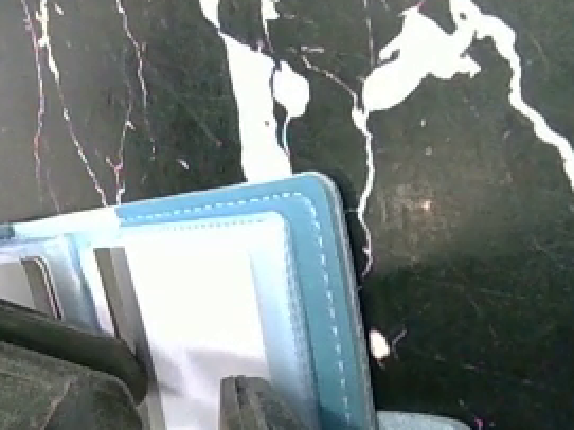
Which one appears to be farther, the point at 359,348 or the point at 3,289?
the point at 3,289

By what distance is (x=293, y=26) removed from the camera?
0.134 metres

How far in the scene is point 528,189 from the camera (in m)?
0.113

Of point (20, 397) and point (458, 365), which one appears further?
point (20, 397)

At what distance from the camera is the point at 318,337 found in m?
0.139

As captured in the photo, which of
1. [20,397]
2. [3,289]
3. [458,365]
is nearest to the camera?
[458,365]

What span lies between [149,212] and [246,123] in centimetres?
3.1

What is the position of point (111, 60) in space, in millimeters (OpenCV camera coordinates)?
(-35, -30, 166)

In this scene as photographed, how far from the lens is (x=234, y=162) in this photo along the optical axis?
0.489ft

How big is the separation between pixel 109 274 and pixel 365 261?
0.065m

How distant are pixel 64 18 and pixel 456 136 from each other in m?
0.093

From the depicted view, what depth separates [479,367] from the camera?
124 millimetres

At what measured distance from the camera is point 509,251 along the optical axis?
117 millimetres

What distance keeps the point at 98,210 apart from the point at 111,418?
0.046 m

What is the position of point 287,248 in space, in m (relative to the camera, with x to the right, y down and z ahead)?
(0.000, 0.006, 0.139)

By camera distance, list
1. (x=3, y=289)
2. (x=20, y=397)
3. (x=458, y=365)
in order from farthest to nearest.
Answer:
(x=3, y=289)
(x=20, y=397)
(x=458, y=365)

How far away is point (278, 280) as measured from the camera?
0.142 metres

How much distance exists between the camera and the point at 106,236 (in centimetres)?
17.3

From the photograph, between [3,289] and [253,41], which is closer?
[253,41]

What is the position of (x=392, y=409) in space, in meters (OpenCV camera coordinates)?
(0.017, 0.032, 0.136)

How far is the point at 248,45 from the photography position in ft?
0.463
